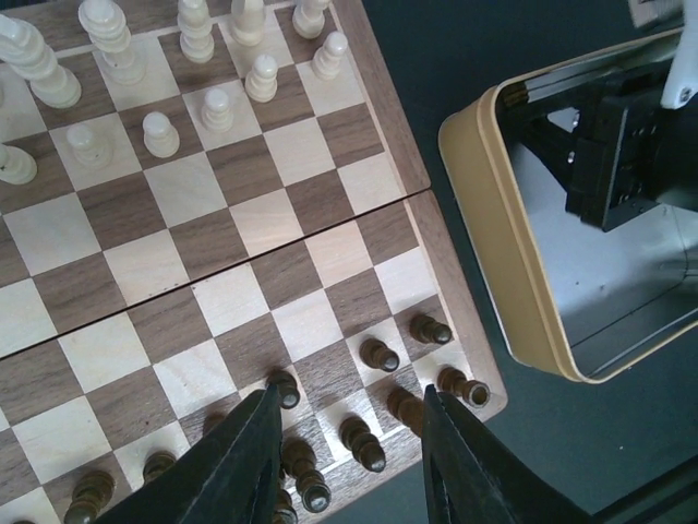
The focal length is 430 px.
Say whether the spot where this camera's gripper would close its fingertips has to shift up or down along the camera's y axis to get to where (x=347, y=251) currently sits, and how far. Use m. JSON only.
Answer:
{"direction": "up", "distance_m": 0.040}

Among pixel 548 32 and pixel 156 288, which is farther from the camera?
pixel 548 32

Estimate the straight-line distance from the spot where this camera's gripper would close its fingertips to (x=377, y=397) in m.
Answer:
0.149

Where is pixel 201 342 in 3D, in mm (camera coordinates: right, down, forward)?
(-73, 38, 209)

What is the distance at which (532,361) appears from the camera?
273 millimetres

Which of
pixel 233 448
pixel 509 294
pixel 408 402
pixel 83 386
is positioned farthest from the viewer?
pixel 509 294

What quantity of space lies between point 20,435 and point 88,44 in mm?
180

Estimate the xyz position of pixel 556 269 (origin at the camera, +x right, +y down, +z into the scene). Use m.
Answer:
(0.148, 0.003, 0.305)

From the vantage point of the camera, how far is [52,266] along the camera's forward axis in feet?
0.626

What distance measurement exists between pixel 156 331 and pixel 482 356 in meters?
0.183

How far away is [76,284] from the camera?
0.193m

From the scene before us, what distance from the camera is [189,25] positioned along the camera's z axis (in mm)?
184

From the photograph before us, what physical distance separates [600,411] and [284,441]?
24.3 cm

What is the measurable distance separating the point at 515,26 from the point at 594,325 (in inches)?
8.78

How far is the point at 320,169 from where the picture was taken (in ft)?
0.752

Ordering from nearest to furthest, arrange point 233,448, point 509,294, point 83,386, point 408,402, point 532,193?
1. point 233,448
2. point 83,386
3. point 408,402
4. point 509,294
5. point 532,193

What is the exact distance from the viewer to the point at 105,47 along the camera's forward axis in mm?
171

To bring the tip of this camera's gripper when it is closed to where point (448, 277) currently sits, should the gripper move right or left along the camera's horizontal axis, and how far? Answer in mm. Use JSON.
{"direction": "right", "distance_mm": 57}

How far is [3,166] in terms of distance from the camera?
17.0 centimetres

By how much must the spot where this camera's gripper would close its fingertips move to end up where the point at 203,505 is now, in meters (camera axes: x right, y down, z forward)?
(-0.019, -0.004, -0.044)

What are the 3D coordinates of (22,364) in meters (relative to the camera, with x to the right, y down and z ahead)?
(-0.145, 0.044, 0.186)

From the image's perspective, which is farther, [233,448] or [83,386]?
[83,386]

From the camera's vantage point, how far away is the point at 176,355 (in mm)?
206

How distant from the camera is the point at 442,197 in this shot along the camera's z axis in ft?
0.918

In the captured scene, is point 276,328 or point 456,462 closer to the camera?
point 456,462

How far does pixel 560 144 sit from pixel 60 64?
27.2 centimetres

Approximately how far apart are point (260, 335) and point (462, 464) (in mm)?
168
